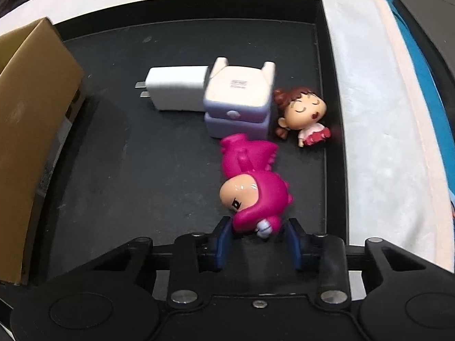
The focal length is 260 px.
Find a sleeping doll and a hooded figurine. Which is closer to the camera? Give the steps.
Sleeping doll: at (304, 121), depth ≈ 17.1 cm
Hooded figurine: at (252, 183), depth ≈ 13.0 cm
Comparison: 13.0 < 17.1
Closer: hooded figurine
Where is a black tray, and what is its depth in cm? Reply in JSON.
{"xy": [191, 39], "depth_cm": 23.9}
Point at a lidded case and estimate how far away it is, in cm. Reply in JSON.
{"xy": [239, 104], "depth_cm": 15.5}
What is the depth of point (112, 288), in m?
0.05
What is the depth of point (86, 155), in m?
0.18
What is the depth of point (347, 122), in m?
0.19
